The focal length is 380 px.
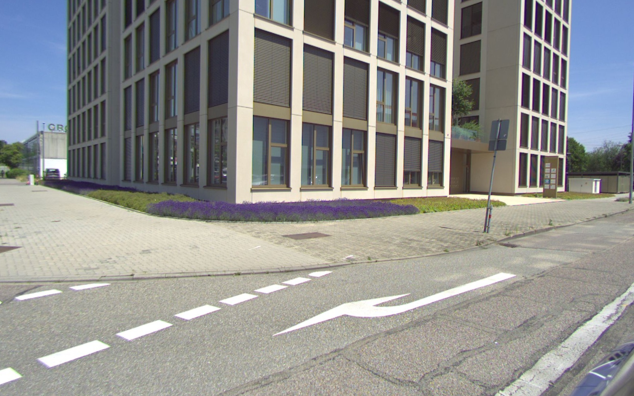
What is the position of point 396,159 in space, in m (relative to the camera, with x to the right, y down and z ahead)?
(4.66, -2.20, 22.61)

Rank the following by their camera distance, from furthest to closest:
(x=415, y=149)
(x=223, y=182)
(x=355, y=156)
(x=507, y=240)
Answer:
(x=415, y=149) → (x=355, y=156) → (x=223, y=182) → (x=507, y=240)

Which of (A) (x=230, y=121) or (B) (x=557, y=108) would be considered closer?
(A) (x=230, y=121)

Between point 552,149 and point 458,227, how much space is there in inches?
1350

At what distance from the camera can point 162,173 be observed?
21.2 meters

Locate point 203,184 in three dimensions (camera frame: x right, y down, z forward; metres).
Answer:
(-5.25, -0.59, 17.28)

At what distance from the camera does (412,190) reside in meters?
23.7

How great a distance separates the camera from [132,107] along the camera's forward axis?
24.9 meters

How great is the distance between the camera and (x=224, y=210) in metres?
11.9

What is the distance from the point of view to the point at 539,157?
126 ft

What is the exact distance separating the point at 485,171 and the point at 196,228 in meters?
32.7

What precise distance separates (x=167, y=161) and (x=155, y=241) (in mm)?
13921

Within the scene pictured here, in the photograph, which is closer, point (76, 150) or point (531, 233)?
point (531, 233)

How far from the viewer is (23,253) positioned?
7.06m

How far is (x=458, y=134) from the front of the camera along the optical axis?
3286 cm

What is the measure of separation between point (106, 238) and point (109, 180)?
2504 centimetres

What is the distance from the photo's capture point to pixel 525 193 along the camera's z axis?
114 ft

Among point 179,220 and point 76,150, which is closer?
point 179,220

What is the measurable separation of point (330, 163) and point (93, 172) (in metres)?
26.6

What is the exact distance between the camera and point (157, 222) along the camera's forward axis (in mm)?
11156

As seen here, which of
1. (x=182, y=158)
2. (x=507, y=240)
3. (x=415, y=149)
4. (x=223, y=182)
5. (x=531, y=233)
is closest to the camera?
(x=507, y=240)

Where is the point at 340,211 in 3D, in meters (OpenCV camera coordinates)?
(0.84, 0.46, 13.79)

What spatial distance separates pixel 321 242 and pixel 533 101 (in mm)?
35059
